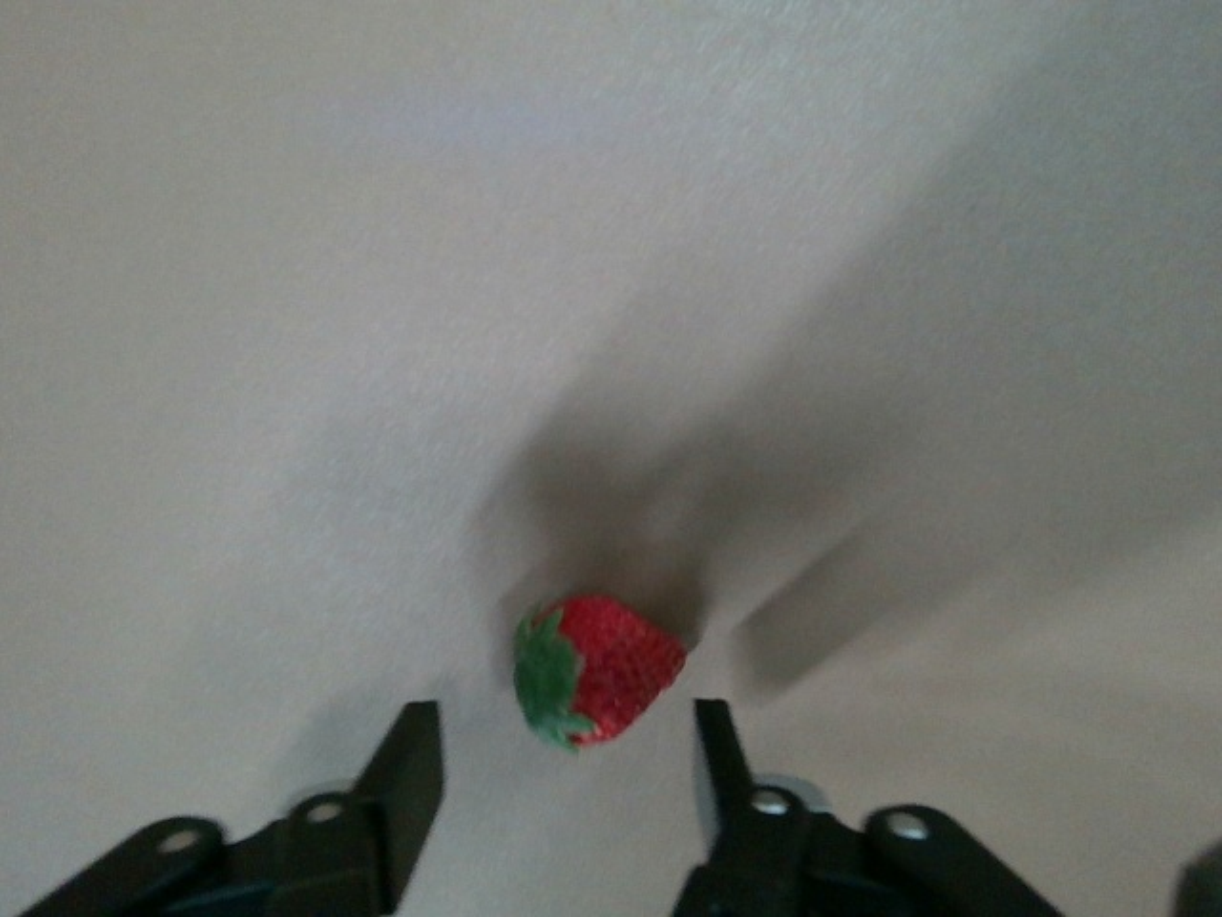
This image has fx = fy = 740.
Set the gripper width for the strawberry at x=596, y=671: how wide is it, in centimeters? 3.2cm.
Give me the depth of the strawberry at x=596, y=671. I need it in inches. 5.8in.
